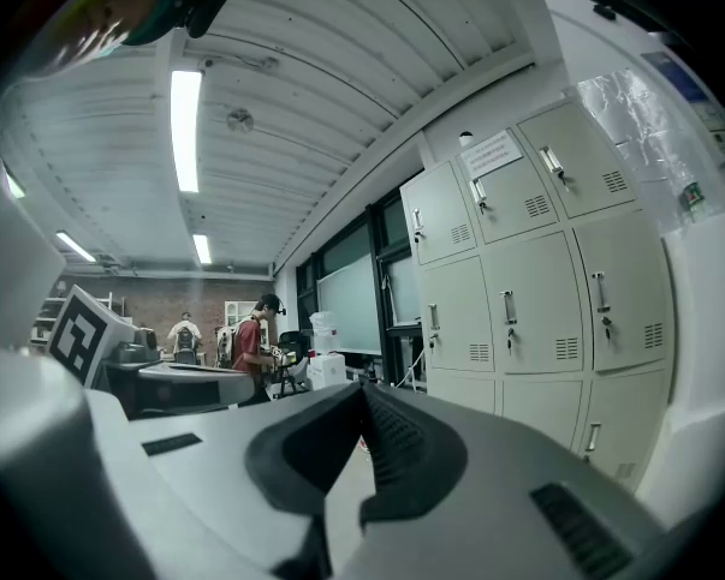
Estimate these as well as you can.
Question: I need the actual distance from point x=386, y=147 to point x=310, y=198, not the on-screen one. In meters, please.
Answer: 1.291 m

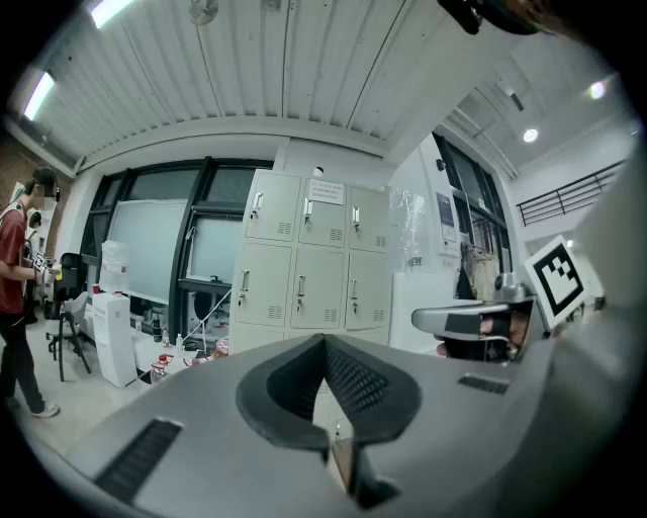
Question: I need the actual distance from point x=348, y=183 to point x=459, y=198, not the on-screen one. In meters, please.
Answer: 2.825 m

